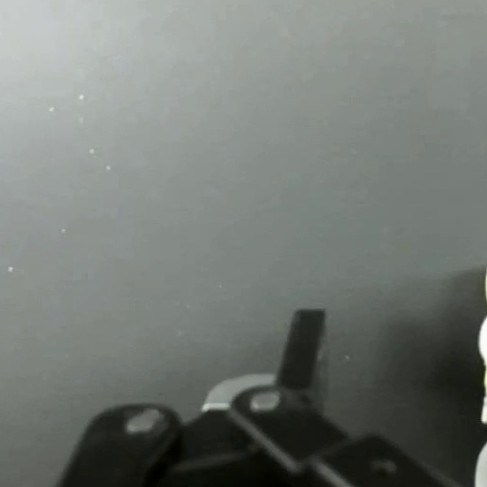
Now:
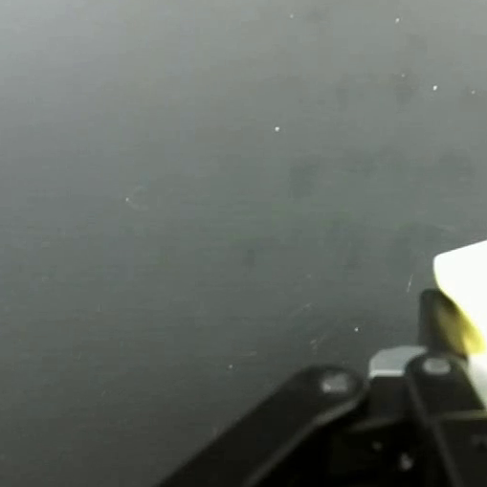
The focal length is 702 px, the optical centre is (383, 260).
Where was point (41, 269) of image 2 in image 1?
out of view
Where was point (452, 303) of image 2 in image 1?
moved
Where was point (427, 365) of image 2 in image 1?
on the gripper
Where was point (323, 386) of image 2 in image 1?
on the gripper
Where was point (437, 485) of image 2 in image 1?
on the gripper
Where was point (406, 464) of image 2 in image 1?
on the gripper
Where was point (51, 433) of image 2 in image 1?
out of view
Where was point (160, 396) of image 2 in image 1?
out of view
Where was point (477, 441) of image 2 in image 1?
on the gripper
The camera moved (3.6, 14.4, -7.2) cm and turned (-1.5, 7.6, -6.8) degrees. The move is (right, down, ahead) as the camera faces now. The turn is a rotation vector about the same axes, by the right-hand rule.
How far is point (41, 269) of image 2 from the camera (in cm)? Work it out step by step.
Same point in image 1: out of view, so can't triangulate
Estimated depth ≈ 27.9 cm
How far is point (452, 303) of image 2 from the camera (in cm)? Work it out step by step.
Same point in image 1: it moved, so can't triangulate
Estimated depth ≈ 16.1 cm
